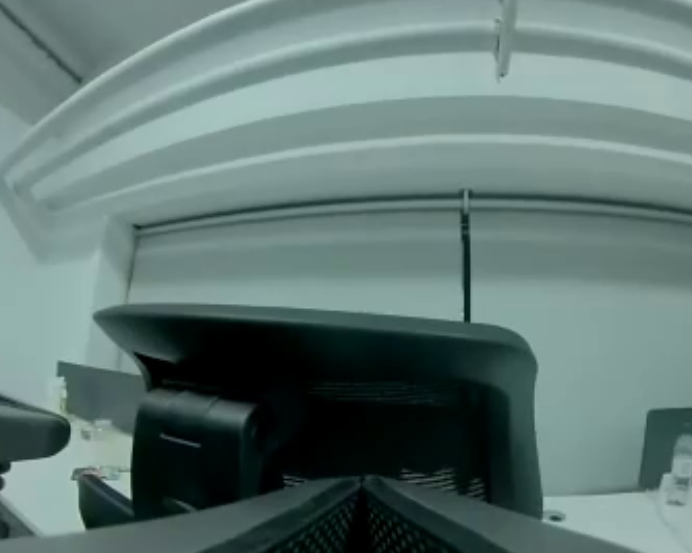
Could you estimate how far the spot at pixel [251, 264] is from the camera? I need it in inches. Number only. 53.9
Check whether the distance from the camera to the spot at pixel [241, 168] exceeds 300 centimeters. No.
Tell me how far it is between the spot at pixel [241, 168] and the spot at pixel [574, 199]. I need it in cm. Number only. 133.1
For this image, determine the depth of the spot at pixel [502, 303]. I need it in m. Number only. 1.020
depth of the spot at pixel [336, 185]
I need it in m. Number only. 1.239
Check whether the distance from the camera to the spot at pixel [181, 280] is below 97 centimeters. No.
